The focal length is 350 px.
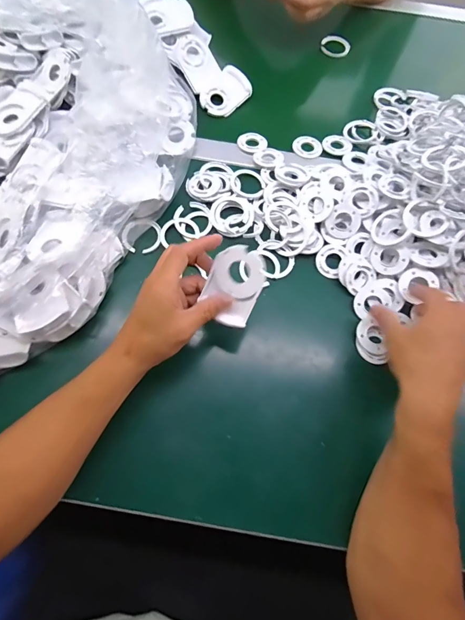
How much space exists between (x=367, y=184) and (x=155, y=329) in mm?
325

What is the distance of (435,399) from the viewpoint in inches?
11.79

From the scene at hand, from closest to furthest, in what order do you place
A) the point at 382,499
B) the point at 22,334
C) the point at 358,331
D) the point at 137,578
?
the point at 382,499 < the point at 22,334 < the point at 358,331 < the point at 137,578

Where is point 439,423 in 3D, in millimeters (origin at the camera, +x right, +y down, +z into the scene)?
(171, 92, 292)

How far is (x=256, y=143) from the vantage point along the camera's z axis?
50.8 centimetres

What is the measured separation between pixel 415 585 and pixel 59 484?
0.31m

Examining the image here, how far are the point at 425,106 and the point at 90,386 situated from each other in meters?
0.63

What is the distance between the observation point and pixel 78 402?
0.33 meters

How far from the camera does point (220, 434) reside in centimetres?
38.4

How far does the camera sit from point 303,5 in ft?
1.66

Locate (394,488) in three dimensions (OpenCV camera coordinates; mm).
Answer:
(140, 153, 310)

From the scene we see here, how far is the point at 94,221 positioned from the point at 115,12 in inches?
12.47

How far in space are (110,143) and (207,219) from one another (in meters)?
0.15

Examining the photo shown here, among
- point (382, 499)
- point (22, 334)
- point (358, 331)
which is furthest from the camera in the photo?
point (358, 331)

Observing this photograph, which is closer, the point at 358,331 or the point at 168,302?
the point at 168,302

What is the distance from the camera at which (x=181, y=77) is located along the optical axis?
52.2 cm

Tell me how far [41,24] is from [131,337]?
1.709ft

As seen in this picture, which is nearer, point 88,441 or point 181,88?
point 88,441

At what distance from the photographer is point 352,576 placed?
12.88 inches

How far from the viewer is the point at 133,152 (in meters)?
0.44

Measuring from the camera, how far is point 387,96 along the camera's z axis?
0.56 metres

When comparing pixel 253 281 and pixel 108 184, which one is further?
pixel 108 184

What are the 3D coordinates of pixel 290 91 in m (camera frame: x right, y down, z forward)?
(0.122, -0.459, 0.698)
